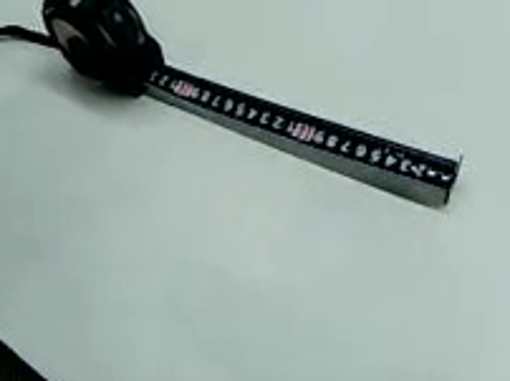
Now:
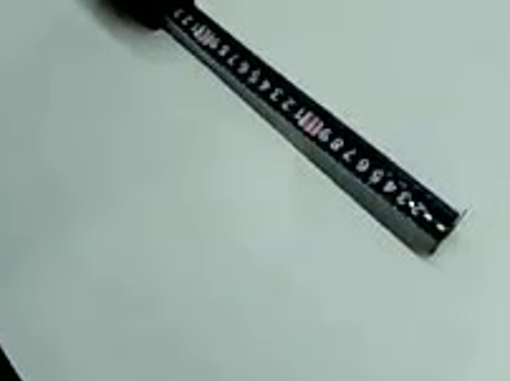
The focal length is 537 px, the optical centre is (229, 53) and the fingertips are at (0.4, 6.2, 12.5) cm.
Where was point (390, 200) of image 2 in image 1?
[394, 171]
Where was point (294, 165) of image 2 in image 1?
[297, 170]
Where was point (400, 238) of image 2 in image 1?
[412, 199]
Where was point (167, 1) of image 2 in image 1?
[142, 68]
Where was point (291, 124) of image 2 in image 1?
[286, 138]
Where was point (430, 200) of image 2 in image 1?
[429, 159]
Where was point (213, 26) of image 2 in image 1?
[189, 78]
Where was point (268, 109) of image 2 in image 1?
[262, 132]
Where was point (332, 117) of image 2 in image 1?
[320, 120]
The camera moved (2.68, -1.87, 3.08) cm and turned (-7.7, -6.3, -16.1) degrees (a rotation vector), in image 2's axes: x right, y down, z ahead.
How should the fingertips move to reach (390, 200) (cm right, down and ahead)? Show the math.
Same point in image 1: (394, 171)
Lens distortion: large, but it mostly cancels out here
Without the rotation = (394, 171) rotated by (7.7, 6.3, 16.1) degrees = (425, 150)
Shift in y = 150 - 200 = -50 px
Pixels from centre = 150 - 53 = 97 px
Depth = (focal length * move down - pixels from centre * move ahead) / shift = (537 * (-1.87) - 97 * 3.08) / (-50) = (-1004.19 - 298.76) / (-50) = -1302.95 / (-50) = 26.1 cm
Right of the camera ≈ 8.2 cm
Down from the camera ≈ 7.6 cm
From the fingertips = (right, down, depth) - fingertips = (8.2, 7.6, 26.1) - (0.4, 6.2, 12.5) = (7.8, 1.4, 13.6) cm
Between the fingers? no
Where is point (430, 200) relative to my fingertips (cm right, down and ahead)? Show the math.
Same point in image 1: (429, 159)
Lens distortion: large, but it mostly cancels out here
Without the rotation = (429, 159) rotated by (7.7, 6.3, 16.1) degrees = (464, 150)
Shift in y = 150 - 200 = -50 px
Pixels from centre = 150 - 53 = 97 px
Depth = (focal length * move down - pixels from centre * move ahead) / shift = (537 * (-1.87) - 97 * 3.08) / (-50) = (-1004.19 - 298.76) / (-50) = -1302.95 / (-50) = 26.1 cm
Right of the camera ≈ 10.5 cm
Down from the camera ≈ 7.7 cm
From the fingertips = (right, down, depth) - fingertips = (10.5, 7.7, 26.1) - (0.4, 6.2, 12.5) = (10.1, 1.5, 13.6) cm
Between the fingers? no
